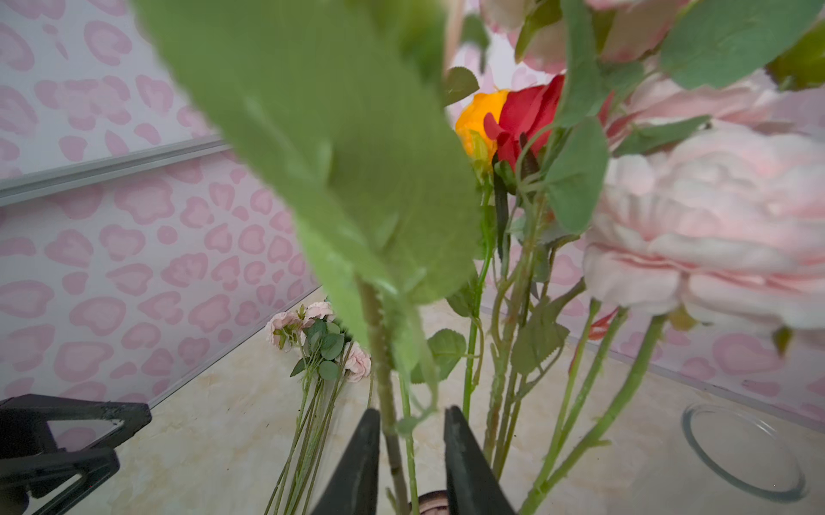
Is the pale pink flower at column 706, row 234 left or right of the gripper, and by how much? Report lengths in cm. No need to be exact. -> 8 cm to the right
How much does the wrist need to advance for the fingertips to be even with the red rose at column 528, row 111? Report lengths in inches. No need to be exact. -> 4 in
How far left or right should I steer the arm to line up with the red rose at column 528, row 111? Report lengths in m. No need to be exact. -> 0.06 m to the right
